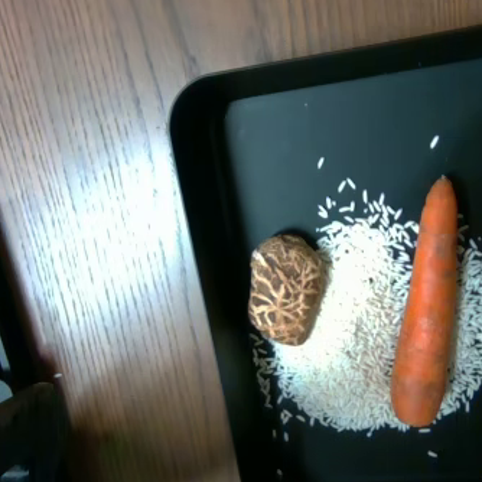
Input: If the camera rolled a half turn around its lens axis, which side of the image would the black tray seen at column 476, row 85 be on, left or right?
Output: left
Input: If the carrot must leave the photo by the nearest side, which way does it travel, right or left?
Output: right
